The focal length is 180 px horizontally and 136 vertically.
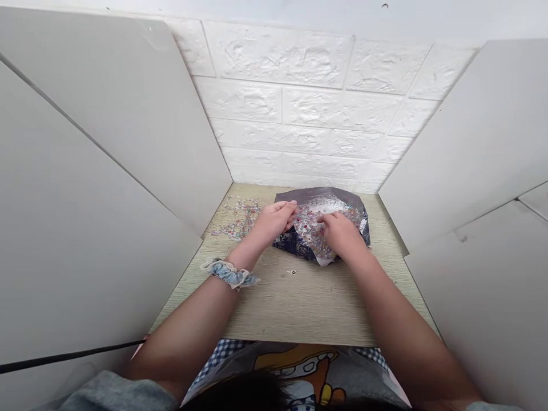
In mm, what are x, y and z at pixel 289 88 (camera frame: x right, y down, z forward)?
(26, -247, 291)

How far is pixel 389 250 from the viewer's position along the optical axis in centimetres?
33.7

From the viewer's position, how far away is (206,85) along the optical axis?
316 millimetres

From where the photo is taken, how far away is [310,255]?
12.25 inches

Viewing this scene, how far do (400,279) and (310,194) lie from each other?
11.51 inches

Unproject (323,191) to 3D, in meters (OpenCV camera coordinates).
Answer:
(0.116, -0.044, 0.410)

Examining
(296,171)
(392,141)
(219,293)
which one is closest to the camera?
(219,293)

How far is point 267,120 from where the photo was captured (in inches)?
13.59

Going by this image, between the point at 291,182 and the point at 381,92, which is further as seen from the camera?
the point at 291,182

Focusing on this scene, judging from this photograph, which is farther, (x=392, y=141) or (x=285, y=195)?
(x=285, y=195)

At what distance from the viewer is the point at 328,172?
430 millimetres

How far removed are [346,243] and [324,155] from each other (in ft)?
0.839

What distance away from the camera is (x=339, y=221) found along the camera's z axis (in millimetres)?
310

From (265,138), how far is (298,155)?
82mm

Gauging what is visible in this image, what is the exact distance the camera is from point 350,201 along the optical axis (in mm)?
425

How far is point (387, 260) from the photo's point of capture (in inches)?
12.62

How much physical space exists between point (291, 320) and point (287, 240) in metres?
0.155

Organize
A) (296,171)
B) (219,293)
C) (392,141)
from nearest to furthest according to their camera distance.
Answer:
(219,293) < (392,141) < (296,171)

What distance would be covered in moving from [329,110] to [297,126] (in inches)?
2.58

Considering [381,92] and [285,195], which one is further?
[285,195]

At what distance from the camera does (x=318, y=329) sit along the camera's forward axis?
25.0 centimetres

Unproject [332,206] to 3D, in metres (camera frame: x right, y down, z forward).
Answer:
(0.142, 0.002, 0.421)

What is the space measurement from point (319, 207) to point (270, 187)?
15.4cm
